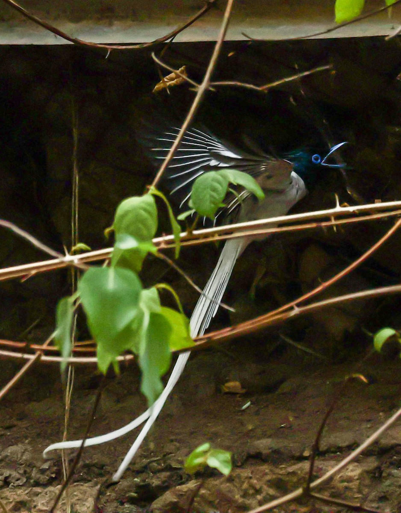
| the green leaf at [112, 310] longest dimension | 3.5 inches. |
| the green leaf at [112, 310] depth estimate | 26.7 inches. |
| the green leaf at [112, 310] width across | 2.0 inches. |
